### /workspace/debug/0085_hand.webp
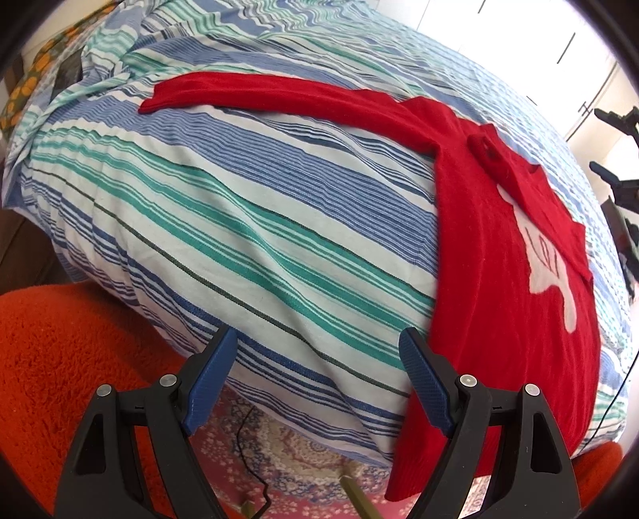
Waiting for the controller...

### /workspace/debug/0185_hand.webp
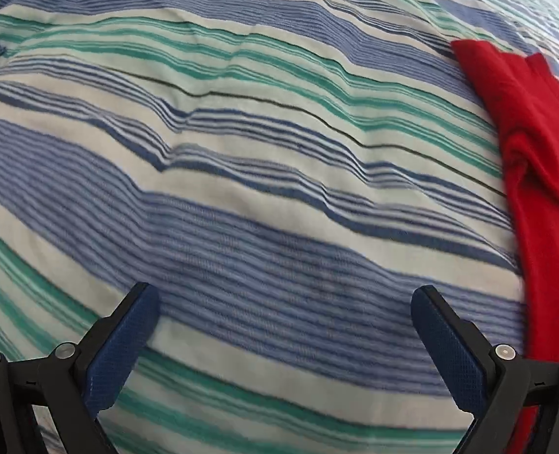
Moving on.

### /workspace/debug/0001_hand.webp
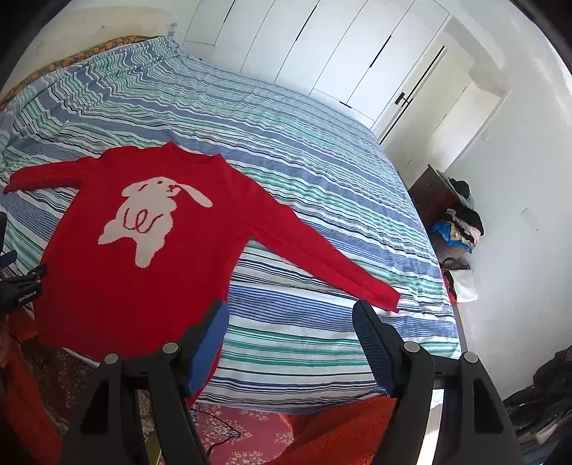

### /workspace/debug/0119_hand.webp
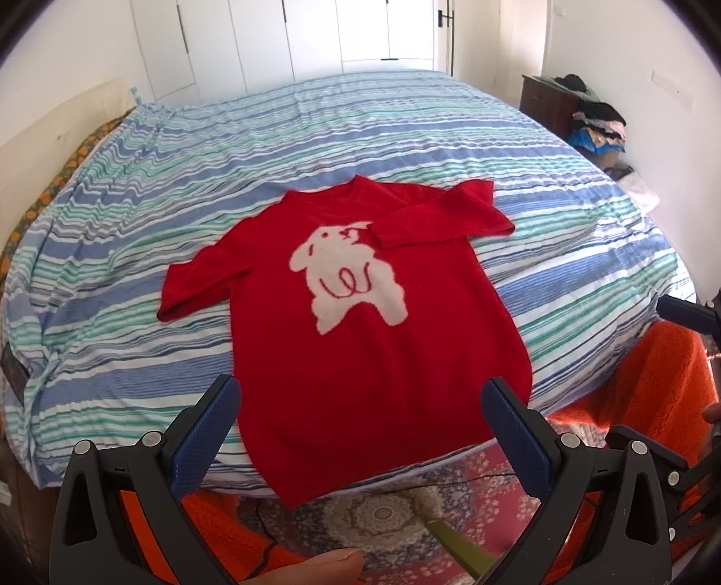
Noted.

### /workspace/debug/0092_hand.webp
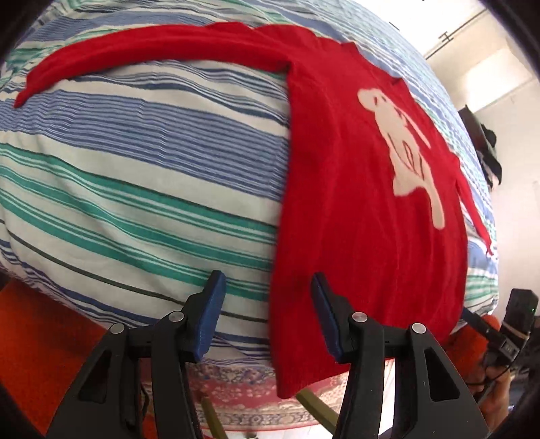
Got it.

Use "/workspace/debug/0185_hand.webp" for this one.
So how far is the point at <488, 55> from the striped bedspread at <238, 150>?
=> 22.1 centimetres
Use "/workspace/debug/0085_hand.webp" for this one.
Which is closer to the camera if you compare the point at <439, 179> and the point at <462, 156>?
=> The point at <439, 179>
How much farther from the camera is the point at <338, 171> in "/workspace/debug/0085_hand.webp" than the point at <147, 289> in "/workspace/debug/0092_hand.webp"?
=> 8.0 centimetres
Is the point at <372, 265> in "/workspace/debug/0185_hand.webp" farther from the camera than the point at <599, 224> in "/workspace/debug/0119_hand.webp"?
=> No
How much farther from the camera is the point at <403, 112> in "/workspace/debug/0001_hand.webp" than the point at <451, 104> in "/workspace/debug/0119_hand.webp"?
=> 133.3 centimetres
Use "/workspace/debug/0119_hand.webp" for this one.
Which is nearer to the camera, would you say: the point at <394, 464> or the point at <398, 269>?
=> The point at <394, 464>
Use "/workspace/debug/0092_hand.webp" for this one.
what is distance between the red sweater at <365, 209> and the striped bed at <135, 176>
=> 15.8 centimetres
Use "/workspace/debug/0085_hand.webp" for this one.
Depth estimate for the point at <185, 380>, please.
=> 6.9 centimetres
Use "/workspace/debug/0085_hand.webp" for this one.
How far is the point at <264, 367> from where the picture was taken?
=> 11.4 centimetres
